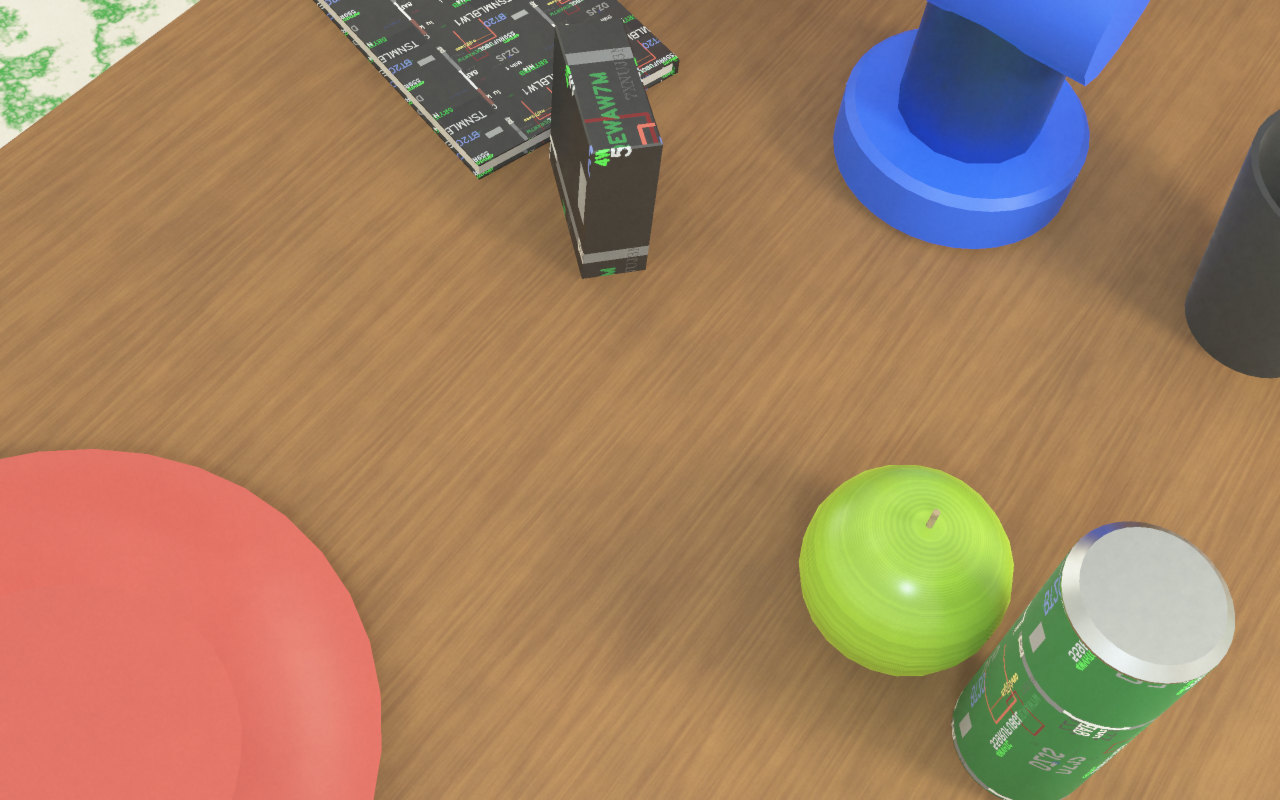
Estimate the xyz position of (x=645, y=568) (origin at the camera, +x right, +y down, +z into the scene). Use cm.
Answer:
(0.2, 6.7, 56.9)

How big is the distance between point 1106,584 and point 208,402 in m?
0.361

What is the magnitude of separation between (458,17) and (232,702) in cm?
35.5

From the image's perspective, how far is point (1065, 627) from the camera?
0.432 meters

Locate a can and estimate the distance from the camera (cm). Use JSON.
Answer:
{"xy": [1092, 661], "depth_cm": 42.6}

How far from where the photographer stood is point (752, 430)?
607 mm

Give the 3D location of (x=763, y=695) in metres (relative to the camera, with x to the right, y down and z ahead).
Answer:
(0.047, 0.112, 0.545)

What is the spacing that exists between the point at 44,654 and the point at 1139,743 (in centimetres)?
41.1

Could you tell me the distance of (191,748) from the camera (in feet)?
1.682

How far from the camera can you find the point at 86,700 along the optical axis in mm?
519

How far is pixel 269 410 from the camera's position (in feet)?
1.945

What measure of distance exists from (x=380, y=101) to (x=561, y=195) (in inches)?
4.12

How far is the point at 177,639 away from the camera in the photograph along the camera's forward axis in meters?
0.534

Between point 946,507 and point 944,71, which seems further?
point 944,71

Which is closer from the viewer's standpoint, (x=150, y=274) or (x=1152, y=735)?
(x=1152, y=735)

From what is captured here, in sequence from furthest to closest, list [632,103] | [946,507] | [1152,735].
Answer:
[632,103]
[1152,735]
[946,507]

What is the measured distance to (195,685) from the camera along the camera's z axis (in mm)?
525

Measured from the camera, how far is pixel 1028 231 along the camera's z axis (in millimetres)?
665
